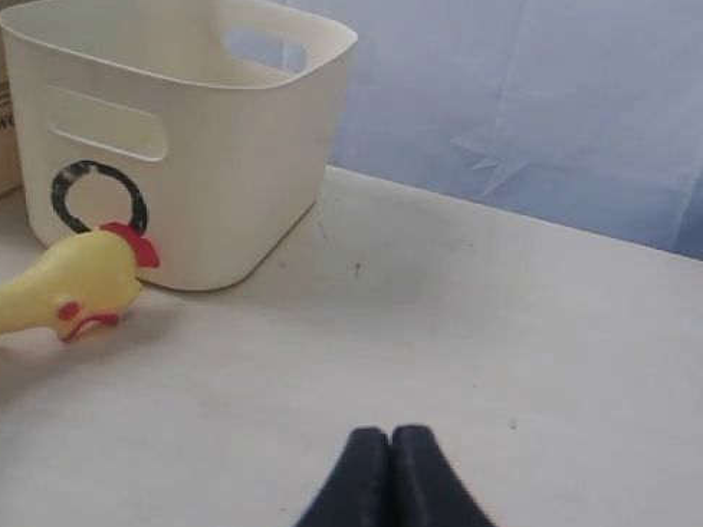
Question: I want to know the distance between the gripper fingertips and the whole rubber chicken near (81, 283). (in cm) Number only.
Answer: 31.1

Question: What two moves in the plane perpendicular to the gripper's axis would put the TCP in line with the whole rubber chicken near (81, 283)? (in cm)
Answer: 16.2 to the left / 5.8 down

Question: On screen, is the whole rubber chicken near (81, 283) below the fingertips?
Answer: no

